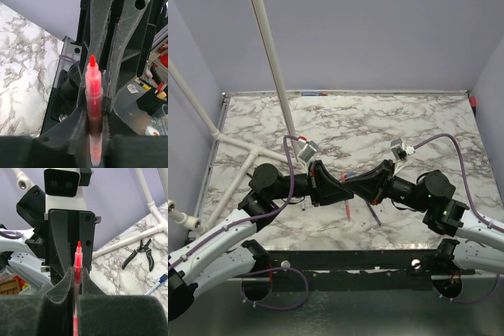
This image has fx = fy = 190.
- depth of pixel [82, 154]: 10 centimeters.
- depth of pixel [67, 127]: 9 centimeters.
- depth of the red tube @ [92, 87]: 10 centimeters.
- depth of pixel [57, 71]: 64 centimeters.
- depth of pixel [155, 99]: 76 centimeters.
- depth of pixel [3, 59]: 53 centimeters.
